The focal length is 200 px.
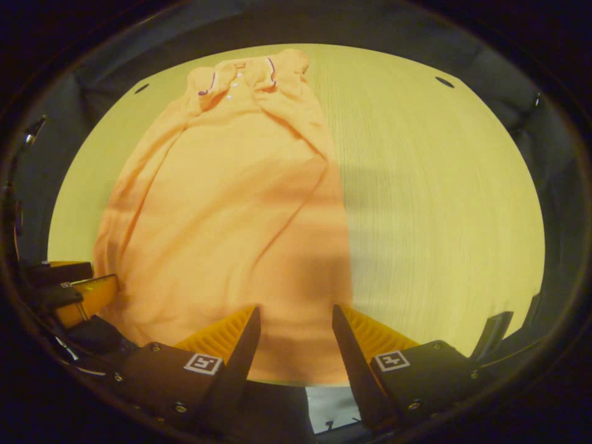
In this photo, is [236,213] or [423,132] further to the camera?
[423,132]

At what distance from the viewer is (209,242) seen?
0.15m

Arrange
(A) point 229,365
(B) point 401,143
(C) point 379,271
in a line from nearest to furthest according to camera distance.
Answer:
(A) point 229,365, (C) point 379,271, (B) point 401,143

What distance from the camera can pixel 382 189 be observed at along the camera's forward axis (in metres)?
0.16

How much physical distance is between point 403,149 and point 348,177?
8.0 centimetres

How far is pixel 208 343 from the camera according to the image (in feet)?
0.27

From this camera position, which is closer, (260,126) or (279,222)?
(279,222)

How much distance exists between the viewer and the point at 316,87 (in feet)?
0.70

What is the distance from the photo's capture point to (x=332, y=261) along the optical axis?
0.14m

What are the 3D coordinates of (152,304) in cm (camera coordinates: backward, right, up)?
(-14.0, -14.3, -9.2)

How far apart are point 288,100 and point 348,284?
0.23 metres

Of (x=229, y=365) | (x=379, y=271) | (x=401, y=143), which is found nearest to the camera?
(x=229, y=365)

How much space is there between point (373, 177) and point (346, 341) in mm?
149

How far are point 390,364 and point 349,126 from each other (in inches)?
8.91

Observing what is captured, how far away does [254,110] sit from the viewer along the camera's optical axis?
195mm

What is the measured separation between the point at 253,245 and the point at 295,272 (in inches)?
1.59

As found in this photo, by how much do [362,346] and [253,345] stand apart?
7.2 centimetres

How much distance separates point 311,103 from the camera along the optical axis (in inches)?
7.51

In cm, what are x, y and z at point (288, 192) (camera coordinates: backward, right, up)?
(-16.0, -0.6, 2.7)

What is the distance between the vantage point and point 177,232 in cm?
15.7

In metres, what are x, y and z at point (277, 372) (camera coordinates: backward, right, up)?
(-0.120, -0.016, -0.145)

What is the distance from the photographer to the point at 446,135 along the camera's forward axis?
18.2cm
